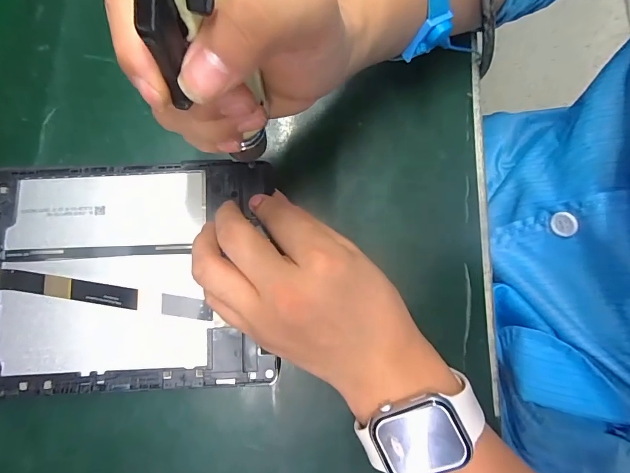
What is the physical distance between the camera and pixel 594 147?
315 mm

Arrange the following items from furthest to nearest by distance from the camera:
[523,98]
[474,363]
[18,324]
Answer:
1. [523,98]
2. [474,363]
3. [18,324]

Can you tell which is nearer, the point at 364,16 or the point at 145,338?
the point at 364,16

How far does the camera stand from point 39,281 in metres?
0.232

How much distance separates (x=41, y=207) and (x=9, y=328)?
0.268ft

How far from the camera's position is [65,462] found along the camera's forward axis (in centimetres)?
24.1

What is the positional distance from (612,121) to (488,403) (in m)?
0.238

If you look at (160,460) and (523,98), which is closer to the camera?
(160,460)

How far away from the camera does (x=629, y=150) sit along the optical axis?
297mm

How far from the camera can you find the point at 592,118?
323 mm

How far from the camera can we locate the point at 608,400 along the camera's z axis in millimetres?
289

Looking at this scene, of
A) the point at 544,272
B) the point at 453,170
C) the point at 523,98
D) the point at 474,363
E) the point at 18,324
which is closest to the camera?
the point at 18,324

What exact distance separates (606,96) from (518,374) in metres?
0.234

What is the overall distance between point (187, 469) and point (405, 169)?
0.266m

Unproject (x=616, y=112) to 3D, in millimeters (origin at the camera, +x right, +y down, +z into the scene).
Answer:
(234, -97, 313)

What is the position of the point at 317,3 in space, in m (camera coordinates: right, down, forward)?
(0.000, -0.084, 0.134)

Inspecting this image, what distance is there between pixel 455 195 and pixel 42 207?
29.9cm

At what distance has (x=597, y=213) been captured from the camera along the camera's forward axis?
11.27 inches

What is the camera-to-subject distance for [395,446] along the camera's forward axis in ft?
0.664

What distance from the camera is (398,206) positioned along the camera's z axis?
293mm

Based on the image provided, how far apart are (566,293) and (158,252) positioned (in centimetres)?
31.7

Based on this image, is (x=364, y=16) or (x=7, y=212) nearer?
(x=364, y=16)

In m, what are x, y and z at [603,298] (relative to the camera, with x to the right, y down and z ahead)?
(0.213, 0.046, 0.297)
